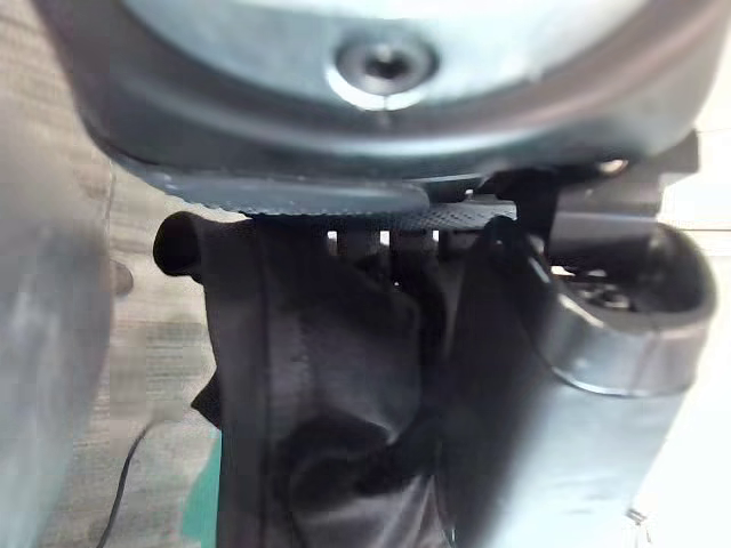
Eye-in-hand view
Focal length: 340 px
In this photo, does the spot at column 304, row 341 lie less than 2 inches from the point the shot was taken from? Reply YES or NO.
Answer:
NO
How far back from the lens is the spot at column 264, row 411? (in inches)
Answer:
It's 2.8 inches away.
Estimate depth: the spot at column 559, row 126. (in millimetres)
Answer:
About 43 millimetres from the camera.
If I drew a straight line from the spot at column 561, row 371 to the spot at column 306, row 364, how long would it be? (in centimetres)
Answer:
My estimate is 4.9 centimetres.
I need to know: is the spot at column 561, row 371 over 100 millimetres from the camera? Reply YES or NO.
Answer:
NO
